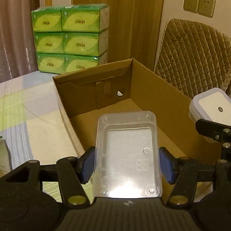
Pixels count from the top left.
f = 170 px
how far away is the spot at column 89, row 17 from the camera in this shot
Answer in centimeters.
46.5 cm
Give me the depth of the checked tablecloth located at column 15, row 104. Answer in centimeters.
49.2 cm
Tell me how far into the scene the spot at column 3, row 96 sits, measured from the camera. Answer in centimeters.
52.1 cm
Depth-wise, the night light located at column 216, row 109 or the open cardboard box located at column 150, row 90: which comes first?
the night light
Compare the depth of the spot at column 205, row 105 and the spot at column 27, row 151. Which is farther?
the spot at column 27, row 151
Checking: how far is the spot at column 181, row 23 from my camera right now in centimeters?
69.4 cm
